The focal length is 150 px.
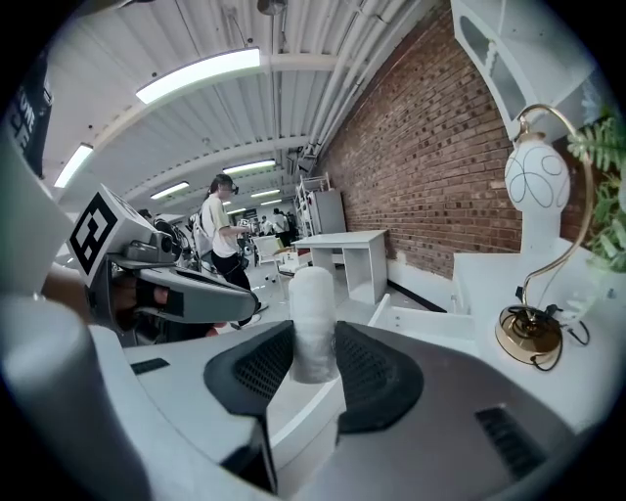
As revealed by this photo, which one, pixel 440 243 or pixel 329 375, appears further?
pixel 440 243

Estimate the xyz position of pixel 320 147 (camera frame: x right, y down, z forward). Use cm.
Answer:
(11.9, -211.0, 272.4)

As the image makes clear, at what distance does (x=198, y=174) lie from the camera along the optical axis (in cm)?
317.6

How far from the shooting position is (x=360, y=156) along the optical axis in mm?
1878

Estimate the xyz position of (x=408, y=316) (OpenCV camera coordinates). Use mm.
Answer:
(289, 210, 389)

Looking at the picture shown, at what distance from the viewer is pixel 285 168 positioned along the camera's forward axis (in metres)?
4.378

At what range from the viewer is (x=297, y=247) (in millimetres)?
2122

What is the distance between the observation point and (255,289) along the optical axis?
2.546 metres

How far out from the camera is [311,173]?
4438mm

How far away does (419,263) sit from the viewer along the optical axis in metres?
1.324

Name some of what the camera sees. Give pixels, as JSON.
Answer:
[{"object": "person", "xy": [217, 235]}]

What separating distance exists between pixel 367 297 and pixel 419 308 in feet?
1.883

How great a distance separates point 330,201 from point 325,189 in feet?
2.380

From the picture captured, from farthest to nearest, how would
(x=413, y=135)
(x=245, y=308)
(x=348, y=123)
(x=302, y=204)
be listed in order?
(x=302, y=204) > (x=348, y=123) > (x=413, y=135) > (x=245, y=308)

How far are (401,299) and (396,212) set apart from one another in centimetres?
99.4

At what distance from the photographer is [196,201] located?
4.541 m

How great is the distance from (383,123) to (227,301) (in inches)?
78.49

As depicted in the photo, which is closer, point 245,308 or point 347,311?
point 245,308
